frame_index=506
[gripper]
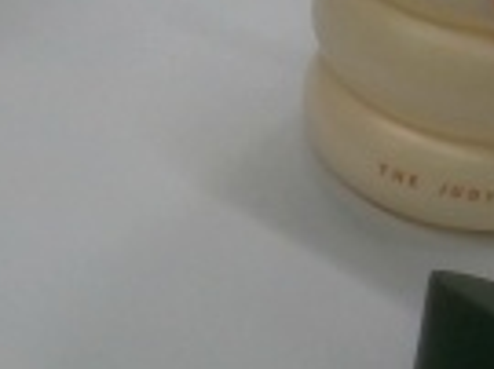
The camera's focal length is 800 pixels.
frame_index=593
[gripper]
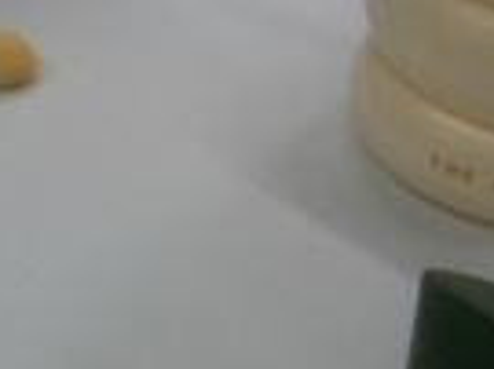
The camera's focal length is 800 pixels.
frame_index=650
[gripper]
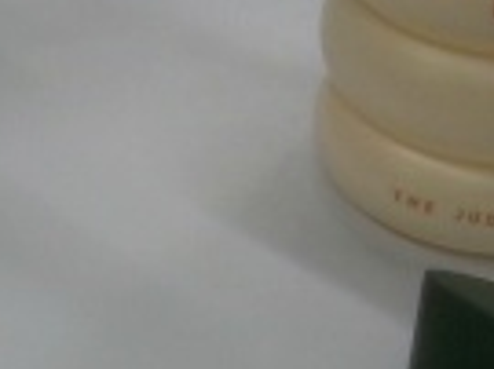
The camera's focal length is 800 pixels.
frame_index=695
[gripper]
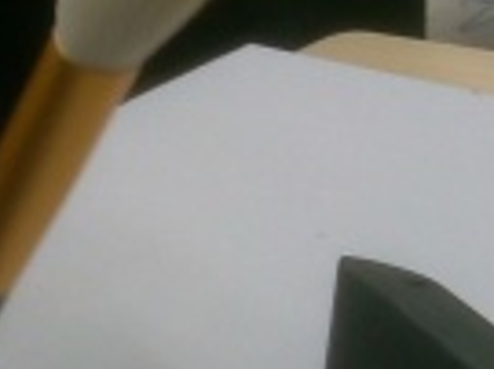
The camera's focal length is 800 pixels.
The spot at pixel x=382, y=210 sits 16 in from the camera.
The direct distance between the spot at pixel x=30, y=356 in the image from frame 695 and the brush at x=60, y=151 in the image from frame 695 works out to 10 in.
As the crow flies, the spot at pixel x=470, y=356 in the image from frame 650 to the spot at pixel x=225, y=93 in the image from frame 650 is 9 in.
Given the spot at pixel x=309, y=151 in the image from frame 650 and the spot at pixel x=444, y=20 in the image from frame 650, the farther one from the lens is the spot at pixel x=309, y=151 in the image from frame 650.
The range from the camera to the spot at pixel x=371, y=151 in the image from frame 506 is 10 in.
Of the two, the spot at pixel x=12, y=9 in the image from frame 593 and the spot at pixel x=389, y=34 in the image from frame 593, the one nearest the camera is the spot at pixel x=389, y=34 in the image from frame 593.
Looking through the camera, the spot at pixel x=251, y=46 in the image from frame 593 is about 12 in away.
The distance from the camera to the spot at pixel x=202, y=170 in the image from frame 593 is 10 in.
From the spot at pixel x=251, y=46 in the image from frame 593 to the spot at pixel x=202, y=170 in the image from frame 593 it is 3 in.
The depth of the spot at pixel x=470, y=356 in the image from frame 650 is 4 in.
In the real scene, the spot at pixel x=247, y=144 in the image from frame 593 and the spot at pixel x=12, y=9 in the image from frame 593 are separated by 5 in, point to point.
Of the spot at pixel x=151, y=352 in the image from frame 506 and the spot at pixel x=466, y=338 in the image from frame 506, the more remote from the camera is the spot at pixel x=151, y=352 in the image from frame 506.
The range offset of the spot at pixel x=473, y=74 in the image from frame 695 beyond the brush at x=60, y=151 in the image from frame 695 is 18 in.
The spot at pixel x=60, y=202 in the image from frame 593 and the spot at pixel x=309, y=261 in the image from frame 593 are 3 in apart.
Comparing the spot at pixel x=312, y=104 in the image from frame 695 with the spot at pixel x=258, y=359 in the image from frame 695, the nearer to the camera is the spot at pixel x=258, y=359 in the image from frame 695.
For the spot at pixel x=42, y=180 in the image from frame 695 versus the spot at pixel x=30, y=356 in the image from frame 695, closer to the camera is the spot at pixel x=42, y=180 in the image from frame 695.
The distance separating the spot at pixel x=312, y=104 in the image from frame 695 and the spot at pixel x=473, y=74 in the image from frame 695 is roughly 5 in.
